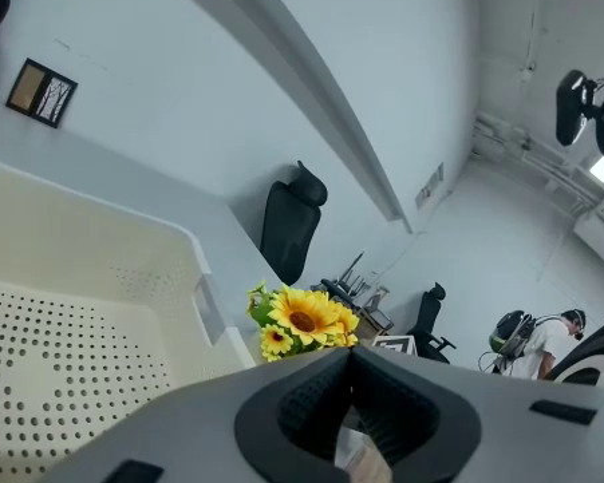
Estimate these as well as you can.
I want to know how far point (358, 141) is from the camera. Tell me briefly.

About 3.7 ft.

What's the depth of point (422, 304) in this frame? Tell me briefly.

Depth: 6.3 ft.

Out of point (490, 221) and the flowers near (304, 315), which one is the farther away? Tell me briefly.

Point (490, 221) is farther.

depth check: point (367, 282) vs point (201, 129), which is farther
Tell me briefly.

Point (367, 282).

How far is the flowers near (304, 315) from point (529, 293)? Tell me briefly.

Around 9.6 ft.

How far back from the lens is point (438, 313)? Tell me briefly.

Close to 6.6 ft.

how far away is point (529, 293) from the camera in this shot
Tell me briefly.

Its depth is about 4.6 ft.

